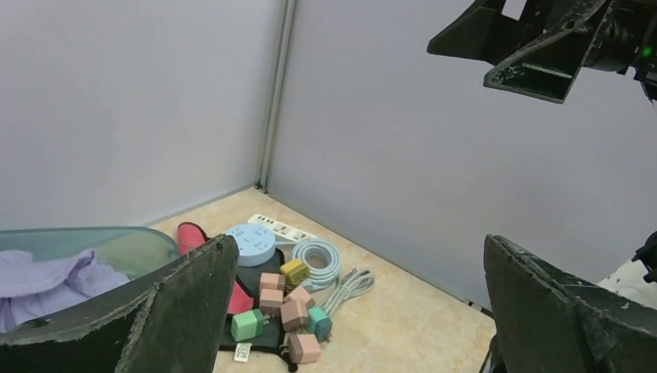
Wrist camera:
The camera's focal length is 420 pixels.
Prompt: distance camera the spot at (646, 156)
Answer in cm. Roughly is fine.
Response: 70 centimeters

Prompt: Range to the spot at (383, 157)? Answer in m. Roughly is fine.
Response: 1.00 meters

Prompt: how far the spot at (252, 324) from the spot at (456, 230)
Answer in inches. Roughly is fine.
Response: 20 inches

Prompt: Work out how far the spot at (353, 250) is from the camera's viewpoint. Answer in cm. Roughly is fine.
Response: 99 centimeters

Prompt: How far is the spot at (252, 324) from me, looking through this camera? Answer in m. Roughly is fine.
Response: 0.68 meters

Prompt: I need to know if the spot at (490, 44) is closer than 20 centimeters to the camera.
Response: No

